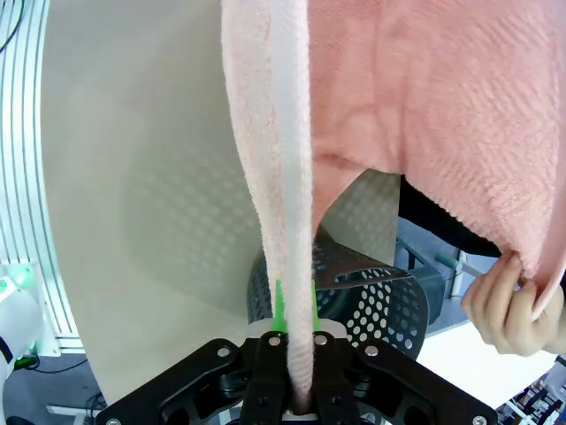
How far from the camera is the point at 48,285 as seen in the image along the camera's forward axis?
55.0 cm

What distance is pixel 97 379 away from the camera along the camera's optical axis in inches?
19.12

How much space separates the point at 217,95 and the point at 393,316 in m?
0.424

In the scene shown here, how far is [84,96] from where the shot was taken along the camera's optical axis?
0.380 meters

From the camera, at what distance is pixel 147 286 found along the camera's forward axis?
0.474 meters

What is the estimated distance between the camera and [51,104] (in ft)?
1.204

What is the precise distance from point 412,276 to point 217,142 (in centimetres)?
32.1

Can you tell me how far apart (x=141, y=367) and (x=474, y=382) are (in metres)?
0.990

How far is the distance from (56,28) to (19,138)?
10.24 inches

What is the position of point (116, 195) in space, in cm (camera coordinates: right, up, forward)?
(-24.8, 3.3, 42.9)

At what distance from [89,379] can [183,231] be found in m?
1.598

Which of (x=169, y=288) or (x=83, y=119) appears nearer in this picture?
(x=83, y=119)

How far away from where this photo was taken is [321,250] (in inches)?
16.52

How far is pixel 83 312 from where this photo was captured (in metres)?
0.453

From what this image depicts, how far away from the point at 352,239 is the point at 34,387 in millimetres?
2085

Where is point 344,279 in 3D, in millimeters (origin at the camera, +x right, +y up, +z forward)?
(61, -63, 318)

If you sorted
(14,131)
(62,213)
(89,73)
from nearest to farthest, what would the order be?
(89,73)
(62,213)
(14,131)

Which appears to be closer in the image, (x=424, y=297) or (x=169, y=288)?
(x=424, y=297)

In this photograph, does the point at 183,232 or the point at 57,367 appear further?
the point at 57,367

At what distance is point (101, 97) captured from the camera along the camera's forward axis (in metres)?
0.388

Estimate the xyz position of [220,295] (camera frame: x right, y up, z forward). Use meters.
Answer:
(-0.104, -0.127, 0.509)

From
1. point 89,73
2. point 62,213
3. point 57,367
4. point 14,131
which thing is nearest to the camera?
point 89,73

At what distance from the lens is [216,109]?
1.436 ft
